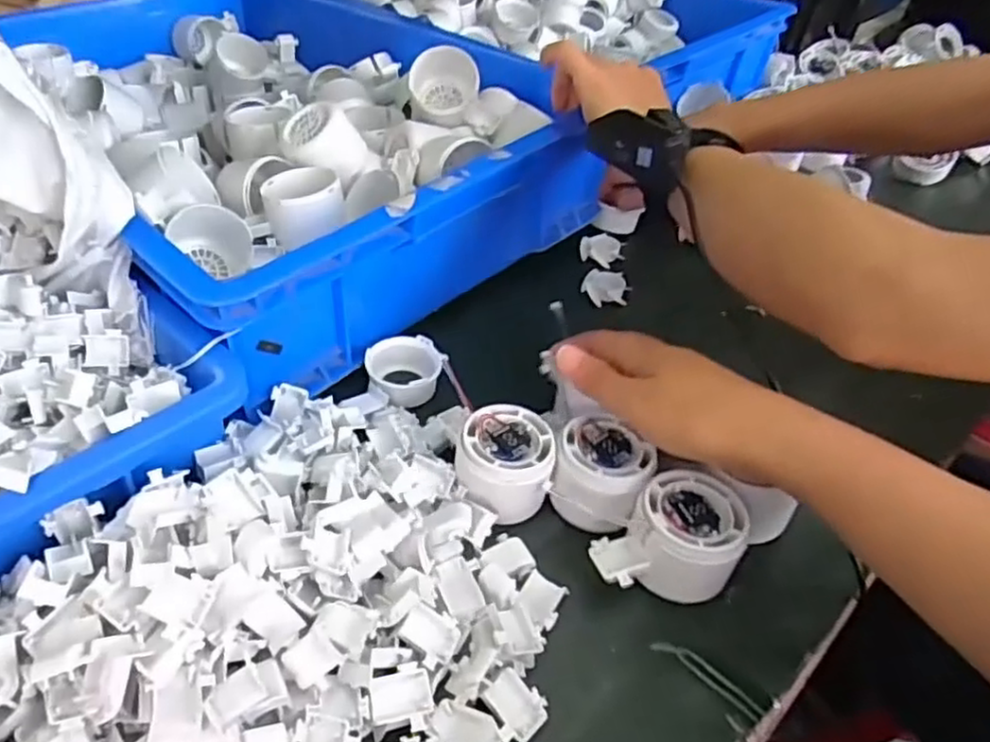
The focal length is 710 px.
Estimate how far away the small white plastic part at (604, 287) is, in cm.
60.8
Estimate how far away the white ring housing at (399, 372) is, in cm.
51.5
